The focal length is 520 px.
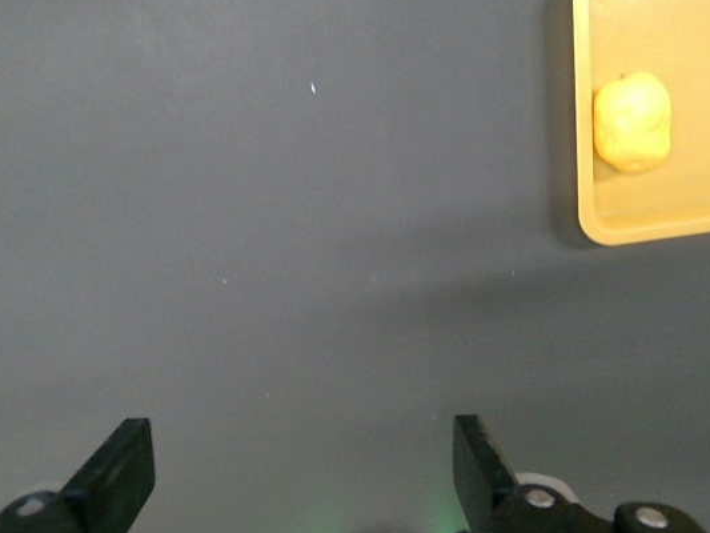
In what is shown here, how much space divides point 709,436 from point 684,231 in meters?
0.27

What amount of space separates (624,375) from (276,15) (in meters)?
0.54

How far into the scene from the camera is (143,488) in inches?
5.63

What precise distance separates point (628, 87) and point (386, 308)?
31.2 centimetres

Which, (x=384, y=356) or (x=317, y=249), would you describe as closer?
(x=317, y=249)

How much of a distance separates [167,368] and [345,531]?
306 millimetres

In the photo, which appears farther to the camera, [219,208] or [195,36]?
[219,208]

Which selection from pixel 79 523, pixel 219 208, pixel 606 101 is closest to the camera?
pixel 79 523

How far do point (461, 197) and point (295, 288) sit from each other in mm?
200

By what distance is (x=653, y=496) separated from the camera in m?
0.65

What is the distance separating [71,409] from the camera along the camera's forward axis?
23.69 inches

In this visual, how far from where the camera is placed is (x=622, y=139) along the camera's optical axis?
47.6 centimetres

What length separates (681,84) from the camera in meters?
0.50

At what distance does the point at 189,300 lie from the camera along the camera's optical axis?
22.16 inches

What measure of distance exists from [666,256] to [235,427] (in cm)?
51.7

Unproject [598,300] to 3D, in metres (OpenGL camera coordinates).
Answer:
(0.264, -0.037, -0.569)

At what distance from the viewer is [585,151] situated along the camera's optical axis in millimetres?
496

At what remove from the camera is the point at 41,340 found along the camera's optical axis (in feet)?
1.89

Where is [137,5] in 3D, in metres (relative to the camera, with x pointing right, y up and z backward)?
(-0.206, 0.247, -0.473)

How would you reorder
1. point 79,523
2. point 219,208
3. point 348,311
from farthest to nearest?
point 348,311 > point 219,208 > point 79,523

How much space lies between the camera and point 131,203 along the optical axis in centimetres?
52.9

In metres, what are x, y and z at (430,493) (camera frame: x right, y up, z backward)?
(0.093, -0.279, -0.641)

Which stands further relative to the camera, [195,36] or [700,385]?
[700,385]
